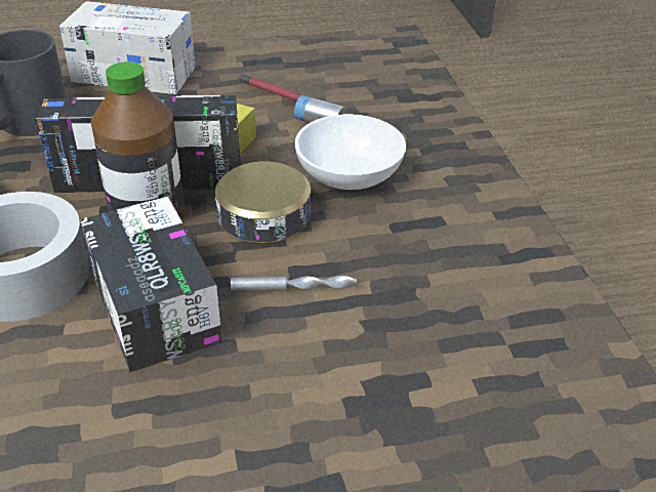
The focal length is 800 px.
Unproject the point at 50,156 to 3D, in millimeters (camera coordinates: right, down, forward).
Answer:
(-254, -82, 730)

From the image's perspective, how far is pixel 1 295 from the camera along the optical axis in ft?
1.997

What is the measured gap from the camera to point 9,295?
61.0cm

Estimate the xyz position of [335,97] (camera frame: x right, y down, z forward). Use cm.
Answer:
(0.9, -16.7, 90.4)

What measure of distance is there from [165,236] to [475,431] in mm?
270

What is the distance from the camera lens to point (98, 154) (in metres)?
0.668

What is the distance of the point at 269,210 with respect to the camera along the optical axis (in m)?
0.685

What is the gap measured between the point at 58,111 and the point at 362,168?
0.947ft

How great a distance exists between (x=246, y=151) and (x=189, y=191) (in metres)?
0.086

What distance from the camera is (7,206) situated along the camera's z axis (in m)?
0.665

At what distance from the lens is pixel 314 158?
2.598 ft

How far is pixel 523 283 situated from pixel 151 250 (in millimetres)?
306

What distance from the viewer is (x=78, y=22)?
883mm

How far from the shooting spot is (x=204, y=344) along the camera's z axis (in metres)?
0.606

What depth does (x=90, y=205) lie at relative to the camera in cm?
74.3

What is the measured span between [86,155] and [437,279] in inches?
13.28

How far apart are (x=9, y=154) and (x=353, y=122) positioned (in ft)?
1.145

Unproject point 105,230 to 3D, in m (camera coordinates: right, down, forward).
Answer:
(-0.173, -0.012, 0.618)
